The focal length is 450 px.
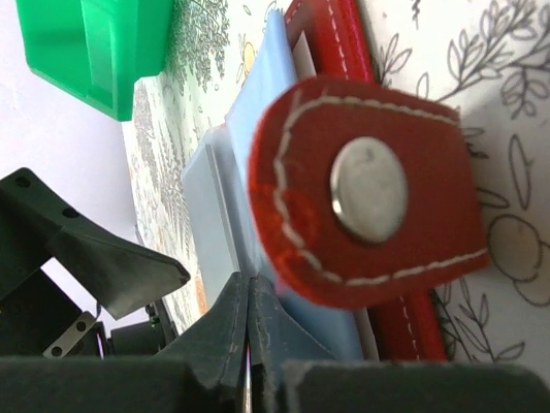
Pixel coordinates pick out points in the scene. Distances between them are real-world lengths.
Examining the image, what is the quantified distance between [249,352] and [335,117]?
0.050 m

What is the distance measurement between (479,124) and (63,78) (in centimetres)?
26.2

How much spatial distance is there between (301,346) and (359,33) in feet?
0.198

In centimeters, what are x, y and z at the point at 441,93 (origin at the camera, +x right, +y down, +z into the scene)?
(2.6, -1.8, 7.2)

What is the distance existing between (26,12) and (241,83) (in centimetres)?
19.0

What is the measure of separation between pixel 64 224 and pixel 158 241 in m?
0.248

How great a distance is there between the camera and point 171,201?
345 millimetres

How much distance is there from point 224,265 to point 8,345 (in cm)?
13.6

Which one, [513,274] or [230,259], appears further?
[230,259]

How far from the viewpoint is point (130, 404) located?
3.1 centimetres

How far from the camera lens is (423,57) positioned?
0.075 metres

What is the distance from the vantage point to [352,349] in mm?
88

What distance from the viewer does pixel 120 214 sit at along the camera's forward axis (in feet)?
2.525

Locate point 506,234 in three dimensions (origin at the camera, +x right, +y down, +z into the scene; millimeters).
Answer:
(33, 4, 65)

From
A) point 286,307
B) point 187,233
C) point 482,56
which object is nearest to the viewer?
point 482,56

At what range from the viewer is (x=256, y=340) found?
0.088 meters

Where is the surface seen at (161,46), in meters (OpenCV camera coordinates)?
(-0.065, -0.091, 0.256)

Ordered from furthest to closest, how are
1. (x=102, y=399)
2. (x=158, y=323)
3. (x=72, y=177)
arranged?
(x=72, y=177), (x=158, y=323), (x=102, y=399)

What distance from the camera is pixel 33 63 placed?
26.5cm

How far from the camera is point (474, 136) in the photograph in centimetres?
6.7

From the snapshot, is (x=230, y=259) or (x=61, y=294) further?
(x=61, y=294)

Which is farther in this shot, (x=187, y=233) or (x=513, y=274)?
(x=187, y=233)

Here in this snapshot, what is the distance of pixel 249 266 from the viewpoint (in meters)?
0.148
